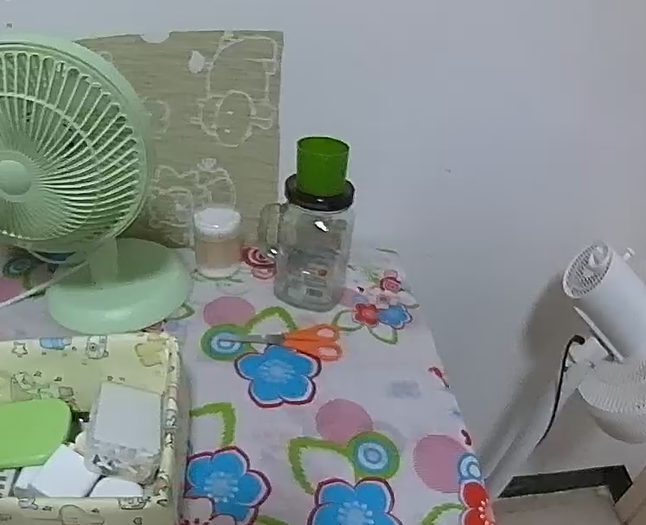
### depth from camera for point (203, 454)
(in centimetres) Leave out the unit.
42.6

### Which is the closer of the two, point (500, 135) or point (129, 118)?
point (129, 118)

### What depth would a depth sensor at the camera report for point (559, 323)? (in centimetres) Leave out the unit.
90.6

### I want to know how far point (353, 103) is from point (559, 323). (in centimetres) Leave out the unit.
55.1

### Camera-to-point (545, 497) range? (in centimetres) Leave out the unit.
130.0

### How far is point (342, 375) from where the picture was taken? (in centimetres) Leave out the unit.
52.9

### So how far is point (129, 118) from point (342, 375)? (in centimetres) Leave out the unit.
31.6

### Guess how far point (353, 103) is from the lens. (in centimetres) Leave out the unit.
64.2

